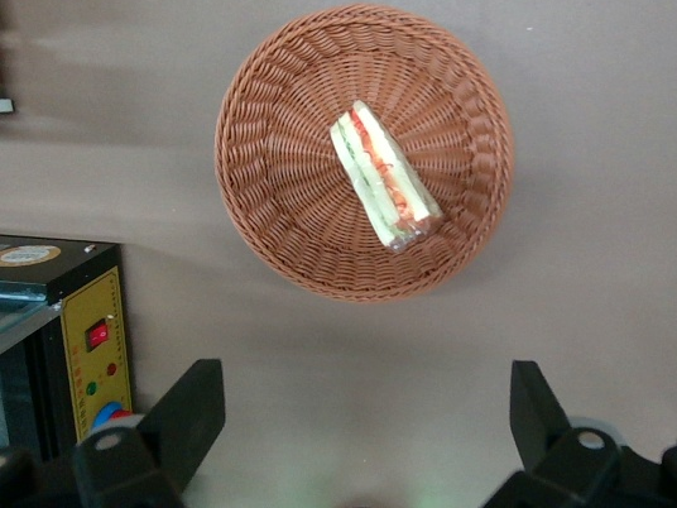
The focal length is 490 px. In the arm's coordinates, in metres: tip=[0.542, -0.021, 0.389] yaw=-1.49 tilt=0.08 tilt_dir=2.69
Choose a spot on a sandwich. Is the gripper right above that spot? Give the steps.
Sandwich: at (384, 176)
Where the gripper would land: (403, 199)
Offset right in the picture ~ -0.018 m
Offset up in the picture ~ 0.017 m
Picture right, in the arm's axes = (cos(yaw), sin(yaw)) = (cos(-1.49), sin(-1.49)) = (0.081, -0.997)
Picture up, in the arm's axes = (-sin(yaw), cos(yaw)) = (0.997, 0.081)
Move = offset right * picture right + offset up * picture up = -0.018 * (0.081, -0.997) + 0.017 * (0.997, 0.081) = (0.015, 0.019) m
Target = tip + move = (0.542, -0.021) + (0.015, 0.019) = (0.557, -0.002) m
Length of the move = sqrt(0.015**2 + 0.019**2) = 0.024 m
Lined up (within 0.02 m)? 0.024 >= 0.02, so no
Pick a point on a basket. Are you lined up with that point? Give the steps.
Basket: at (278, 142)
Where the gripper would land: (403, 199)
Offset right in the picture ~ -0.136 m
Offset up in the picture ~ 0.042 m
Picture right, in the arm's axes = (cos(yaw), sin(yaw)) = (cos(-1.49), sin(-1.49)) = (0.081, -0.997)
Picture up, in the arm's axes = (-sin(yaw), cos(yaw)) = (0.997, 0.081)
Move = offset right * picture right + offset up * picture up = -0.136 * (0.081, -0.997) + 0.042 * (0.997, 0.081) = (0.031, 0.139) m
Target = tip + move = (0.542, -0.021) + (0.031, 0.139) = (0.573, 0.118) m
Length of the move = sqrt(0.031**2 + 0.139**2) = 0.142 m
Lined up (within 0.02 m)? 0.142 >= 0.02, so no
